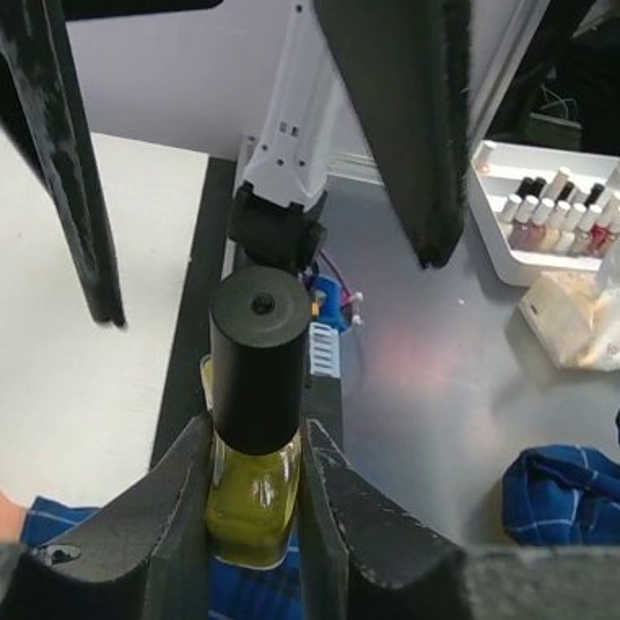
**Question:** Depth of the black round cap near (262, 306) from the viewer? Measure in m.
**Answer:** I'd estimate 0.095 m.

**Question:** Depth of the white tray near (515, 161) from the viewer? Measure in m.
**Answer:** I'd estimate 0.885 m.

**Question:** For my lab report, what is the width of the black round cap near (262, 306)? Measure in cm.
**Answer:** It measures about 1.4 cm.

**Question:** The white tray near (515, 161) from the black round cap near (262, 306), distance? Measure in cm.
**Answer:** roughly 90.4 cm

